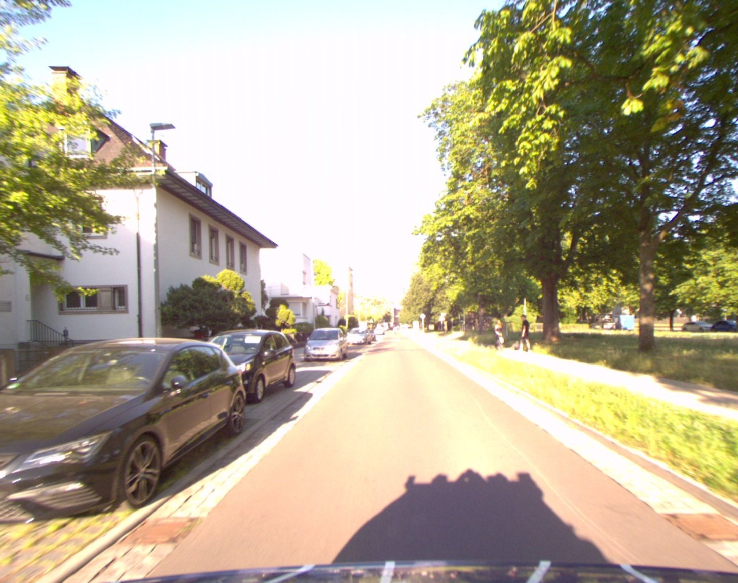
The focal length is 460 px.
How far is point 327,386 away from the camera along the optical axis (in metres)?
12.7

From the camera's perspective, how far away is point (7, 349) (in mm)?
16981

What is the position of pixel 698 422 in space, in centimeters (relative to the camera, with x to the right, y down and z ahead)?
(572, 226, 748)

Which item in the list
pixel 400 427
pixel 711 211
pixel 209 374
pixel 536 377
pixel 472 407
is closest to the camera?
pixel 209 374

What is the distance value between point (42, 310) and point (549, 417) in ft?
65.8

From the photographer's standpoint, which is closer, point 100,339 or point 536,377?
point 536,377

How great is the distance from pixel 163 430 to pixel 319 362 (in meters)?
16.6

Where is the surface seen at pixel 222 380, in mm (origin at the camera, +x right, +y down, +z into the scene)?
(-2022, 1250, 6369)

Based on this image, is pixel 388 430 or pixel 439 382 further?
pixel 439 382

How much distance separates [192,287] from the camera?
22467 mm

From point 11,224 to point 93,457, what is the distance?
5.57 metres

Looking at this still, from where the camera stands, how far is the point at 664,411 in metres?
8.54

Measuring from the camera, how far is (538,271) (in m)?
23.3

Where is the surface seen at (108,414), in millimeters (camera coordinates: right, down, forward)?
(-2395, 1144, 4260)

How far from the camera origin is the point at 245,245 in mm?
30868

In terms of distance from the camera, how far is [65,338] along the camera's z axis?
1719 cm

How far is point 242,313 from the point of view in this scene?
19.2 metres

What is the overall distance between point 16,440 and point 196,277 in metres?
20.3

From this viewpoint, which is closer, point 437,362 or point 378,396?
point 378,396

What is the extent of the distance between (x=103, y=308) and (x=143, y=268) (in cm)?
233

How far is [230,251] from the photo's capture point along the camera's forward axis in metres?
28.6

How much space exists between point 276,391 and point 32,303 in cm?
1368

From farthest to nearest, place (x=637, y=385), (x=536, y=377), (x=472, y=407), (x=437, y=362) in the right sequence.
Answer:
(x=437, y=362) > (x=536, y=377) > (x=637, y=385) > (x=472, y=407)
